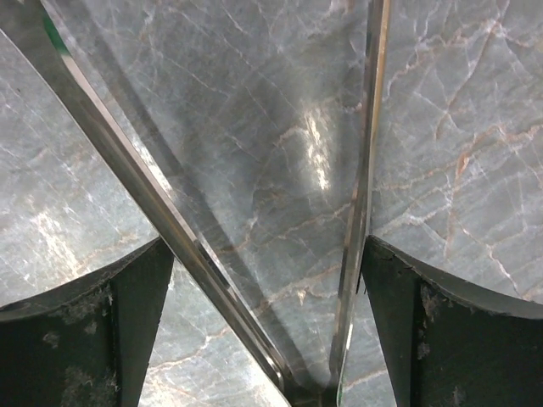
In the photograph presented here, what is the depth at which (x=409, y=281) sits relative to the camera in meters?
0.100

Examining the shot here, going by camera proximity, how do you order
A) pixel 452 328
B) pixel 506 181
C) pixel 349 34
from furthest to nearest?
1. pixel 506 181
2. pixel 349 34
3. pixel 452 328

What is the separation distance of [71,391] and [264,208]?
0.310ft

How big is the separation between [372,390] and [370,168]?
0.128m

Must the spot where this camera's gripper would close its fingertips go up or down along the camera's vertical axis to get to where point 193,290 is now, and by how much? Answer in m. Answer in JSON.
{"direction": "down", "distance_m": 0.024}

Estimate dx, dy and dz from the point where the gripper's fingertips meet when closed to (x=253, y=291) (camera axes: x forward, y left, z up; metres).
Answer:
(0.013, 0.006, -0.025)

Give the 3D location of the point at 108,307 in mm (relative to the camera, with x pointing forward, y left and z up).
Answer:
(92, 45, -29)

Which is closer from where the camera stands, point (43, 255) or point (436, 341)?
point (436, 341)

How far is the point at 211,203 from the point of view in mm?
148

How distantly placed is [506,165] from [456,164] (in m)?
0.023

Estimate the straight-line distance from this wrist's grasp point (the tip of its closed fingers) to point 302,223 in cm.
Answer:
1.9

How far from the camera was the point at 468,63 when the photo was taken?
0.131m

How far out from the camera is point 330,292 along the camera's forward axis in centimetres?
16.4

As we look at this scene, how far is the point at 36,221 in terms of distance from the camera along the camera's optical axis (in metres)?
0.149

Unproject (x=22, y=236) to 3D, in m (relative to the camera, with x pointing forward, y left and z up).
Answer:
(0.151, 0.114, -0.015)

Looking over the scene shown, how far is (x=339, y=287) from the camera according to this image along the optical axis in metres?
0.163

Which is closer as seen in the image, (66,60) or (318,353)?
(66,60)

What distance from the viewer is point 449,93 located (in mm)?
134

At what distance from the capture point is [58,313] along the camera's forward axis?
0.071m

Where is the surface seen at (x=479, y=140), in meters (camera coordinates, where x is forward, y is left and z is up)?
(0.141, -0.089, 0.027)

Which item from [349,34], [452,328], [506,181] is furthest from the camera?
[506,181]

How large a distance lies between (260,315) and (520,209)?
13.2cm

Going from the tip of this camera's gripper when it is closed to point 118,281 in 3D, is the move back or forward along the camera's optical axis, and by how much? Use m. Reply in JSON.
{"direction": "back", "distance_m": 0.052}

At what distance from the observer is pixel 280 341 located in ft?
0.567

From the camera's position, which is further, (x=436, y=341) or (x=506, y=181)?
(x=506, y=181)

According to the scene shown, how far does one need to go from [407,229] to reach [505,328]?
0.096 metres

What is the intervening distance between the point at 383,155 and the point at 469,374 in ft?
0.300
